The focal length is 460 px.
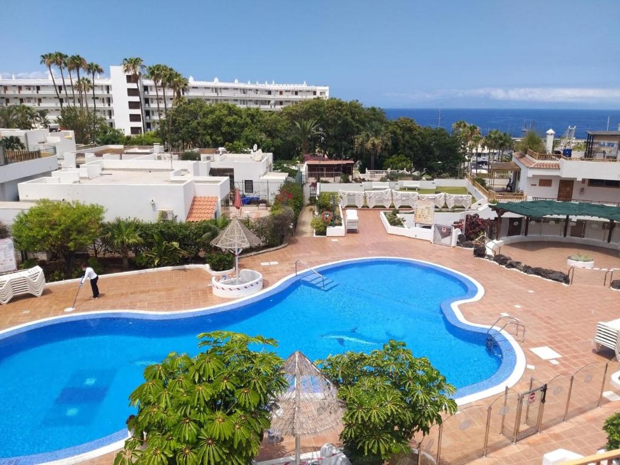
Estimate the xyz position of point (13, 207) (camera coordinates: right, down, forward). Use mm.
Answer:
(-11980, -991, 18547)

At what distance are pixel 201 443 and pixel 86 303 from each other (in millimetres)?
11774

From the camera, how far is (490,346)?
13383 mm

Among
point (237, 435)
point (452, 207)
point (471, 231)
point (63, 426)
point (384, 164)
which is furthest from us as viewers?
point (384, 164)

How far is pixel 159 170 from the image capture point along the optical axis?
29.4 metres

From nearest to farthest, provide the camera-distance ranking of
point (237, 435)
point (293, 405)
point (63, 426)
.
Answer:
point (237, 435), point (293, 405), point (63, 426)

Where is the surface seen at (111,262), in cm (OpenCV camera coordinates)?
(-831, 126, 1922)

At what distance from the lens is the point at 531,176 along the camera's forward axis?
91.3 ft

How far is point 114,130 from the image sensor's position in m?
60.8

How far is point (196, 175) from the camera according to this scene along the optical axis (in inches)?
1123

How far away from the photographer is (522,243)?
933 inches

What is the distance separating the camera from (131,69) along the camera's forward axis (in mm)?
54594

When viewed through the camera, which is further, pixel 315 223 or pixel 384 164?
pixel 384 164

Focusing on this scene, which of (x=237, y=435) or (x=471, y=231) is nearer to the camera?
(x=237, y=435)

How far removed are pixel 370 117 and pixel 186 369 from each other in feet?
157

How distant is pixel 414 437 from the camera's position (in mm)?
7633

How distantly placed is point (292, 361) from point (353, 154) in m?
46.1

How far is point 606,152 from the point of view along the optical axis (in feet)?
91.1

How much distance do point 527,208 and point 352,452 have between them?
60.0ft

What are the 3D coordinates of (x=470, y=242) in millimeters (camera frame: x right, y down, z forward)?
(7921, 492, 22609)

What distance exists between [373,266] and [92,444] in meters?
13.6

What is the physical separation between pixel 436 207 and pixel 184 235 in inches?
684
